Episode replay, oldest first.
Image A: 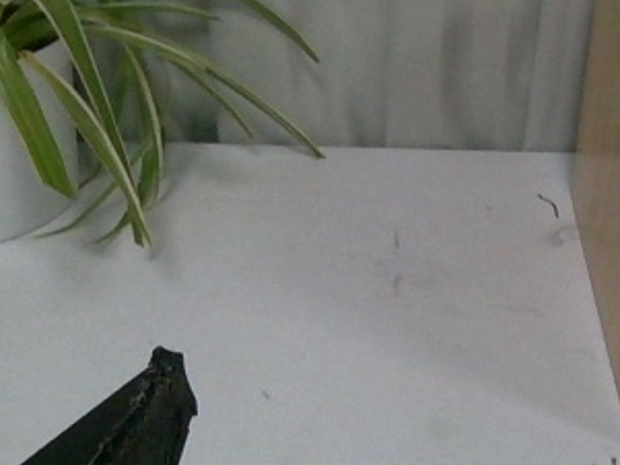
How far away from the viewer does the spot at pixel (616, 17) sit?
18.7 inches
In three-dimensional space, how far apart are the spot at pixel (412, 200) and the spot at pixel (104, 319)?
9.5 inches
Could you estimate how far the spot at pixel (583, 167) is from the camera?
22.6 inches
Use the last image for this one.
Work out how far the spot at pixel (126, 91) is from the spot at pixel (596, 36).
13.9 inches
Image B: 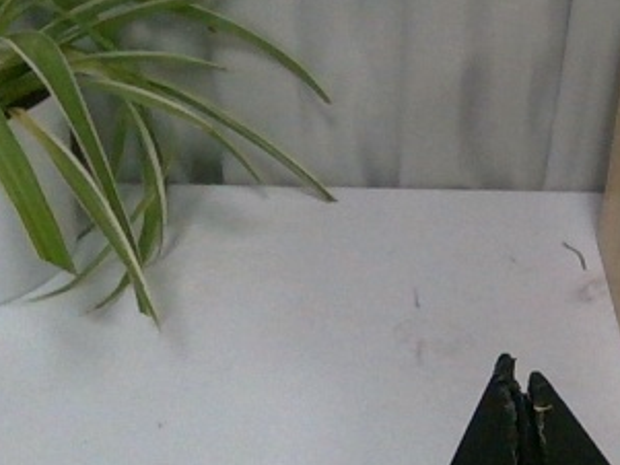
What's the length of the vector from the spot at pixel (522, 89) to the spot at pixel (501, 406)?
21.6 inches
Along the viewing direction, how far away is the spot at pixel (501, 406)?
3.4 inches
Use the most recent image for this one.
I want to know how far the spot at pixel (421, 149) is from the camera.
25.5 inches
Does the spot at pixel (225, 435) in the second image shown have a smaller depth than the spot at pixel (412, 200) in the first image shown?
yes
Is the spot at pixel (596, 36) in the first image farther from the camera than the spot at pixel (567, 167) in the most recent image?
no
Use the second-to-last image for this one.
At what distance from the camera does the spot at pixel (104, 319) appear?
21.0 inches
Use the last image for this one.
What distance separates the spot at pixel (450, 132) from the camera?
25.0 inches
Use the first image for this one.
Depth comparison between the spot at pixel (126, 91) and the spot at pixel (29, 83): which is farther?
the spot at pixel (126, 91)
